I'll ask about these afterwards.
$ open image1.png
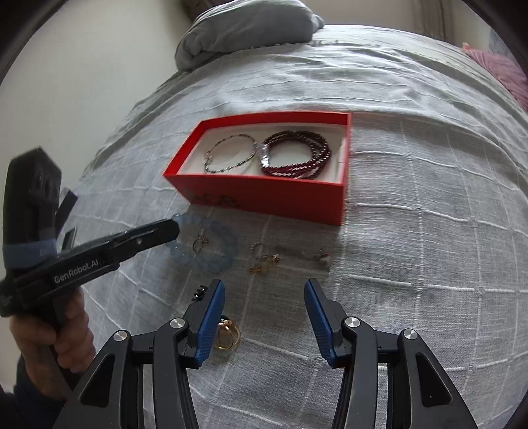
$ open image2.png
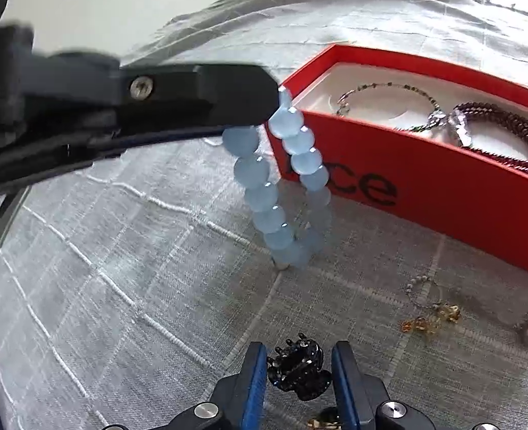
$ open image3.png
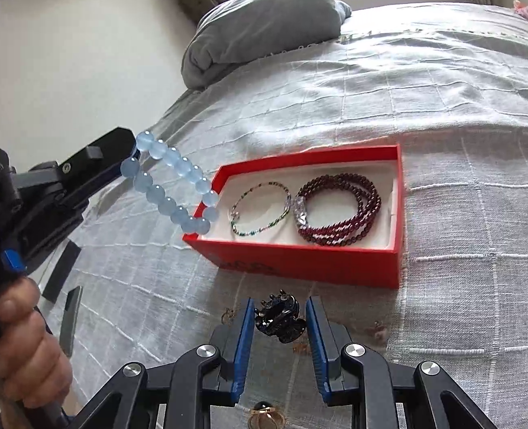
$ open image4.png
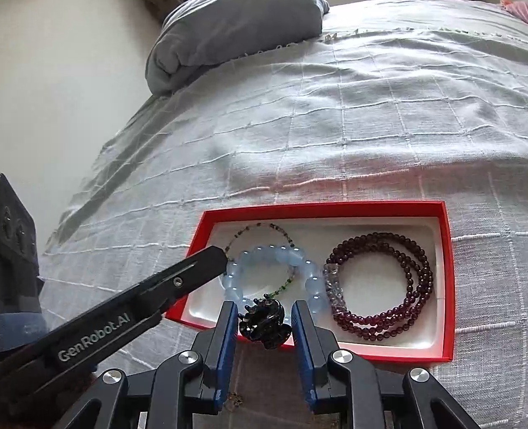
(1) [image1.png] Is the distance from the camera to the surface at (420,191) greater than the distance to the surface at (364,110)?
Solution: nope
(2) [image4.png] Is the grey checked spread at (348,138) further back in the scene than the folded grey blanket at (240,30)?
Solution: nope
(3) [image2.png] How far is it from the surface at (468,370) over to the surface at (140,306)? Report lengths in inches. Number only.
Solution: 7.1
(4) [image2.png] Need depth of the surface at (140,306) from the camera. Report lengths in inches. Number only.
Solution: 7.0
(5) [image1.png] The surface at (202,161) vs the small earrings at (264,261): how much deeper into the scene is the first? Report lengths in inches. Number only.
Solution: 1.3
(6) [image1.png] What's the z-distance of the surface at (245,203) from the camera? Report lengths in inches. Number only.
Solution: 7.5
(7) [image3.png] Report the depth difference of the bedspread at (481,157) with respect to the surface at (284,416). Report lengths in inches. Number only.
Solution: 1.3
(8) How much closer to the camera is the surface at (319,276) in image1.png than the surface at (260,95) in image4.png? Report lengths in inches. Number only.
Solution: 11.1
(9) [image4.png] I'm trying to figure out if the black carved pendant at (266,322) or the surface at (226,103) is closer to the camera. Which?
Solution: black carved pendant at (266,322)
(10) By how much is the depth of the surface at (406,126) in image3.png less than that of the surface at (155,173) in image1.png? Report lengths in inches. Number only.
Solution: 3.2
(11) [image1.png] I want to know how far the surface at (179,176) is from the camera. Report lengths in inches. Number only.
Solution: 7.1
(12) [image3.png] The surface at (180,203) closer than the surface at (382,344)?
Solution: nope
